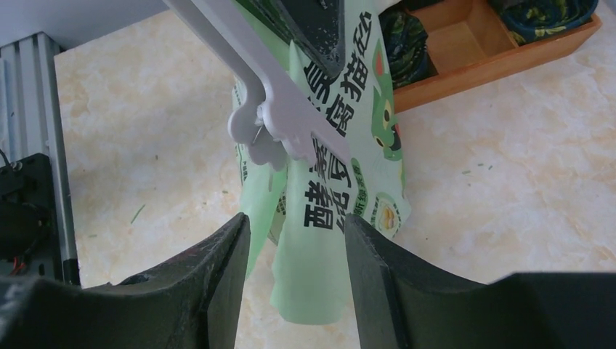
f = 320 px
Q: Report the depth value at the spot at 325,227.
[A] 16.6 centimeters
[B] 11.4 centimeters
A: [A]
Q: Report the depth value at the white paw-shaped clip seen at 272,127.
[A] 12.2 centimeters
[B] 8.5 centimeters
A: [A]
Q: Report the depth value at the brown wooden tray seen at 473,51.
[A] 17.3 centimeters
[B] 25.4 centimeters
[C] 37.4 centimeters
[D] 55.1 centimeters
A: [C]
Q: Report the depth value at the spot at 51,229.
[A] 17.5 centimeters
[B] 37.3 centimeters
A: [B]
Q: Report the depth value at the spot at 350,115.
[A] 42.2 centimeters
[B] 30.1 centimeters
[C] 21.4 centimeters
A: [C]
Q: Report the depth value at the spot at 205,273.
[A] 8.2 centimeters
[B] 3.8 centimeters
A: [A]
